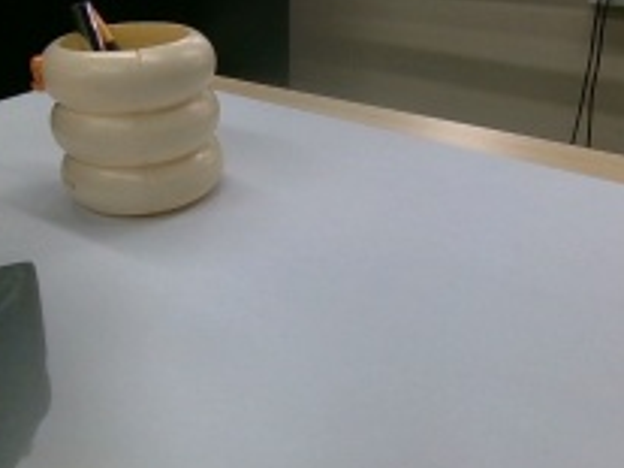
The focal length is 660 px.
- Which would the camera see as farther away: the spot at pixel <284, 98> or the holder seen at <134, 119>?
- The spot at pixel <284, 98>
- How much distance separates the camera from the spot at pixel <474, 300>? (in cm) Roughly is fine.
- 31 centimeters
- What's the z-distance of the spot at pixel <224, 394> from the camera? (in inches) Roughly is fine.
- 10 inches
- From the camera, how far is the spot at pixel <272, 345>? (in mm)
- 284 millimeters
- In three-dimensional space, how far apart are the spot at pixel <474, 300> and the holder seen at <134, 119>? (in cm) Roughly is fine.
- 21 centimeters
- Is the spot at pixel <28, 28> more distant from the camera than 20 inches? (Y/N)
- Y
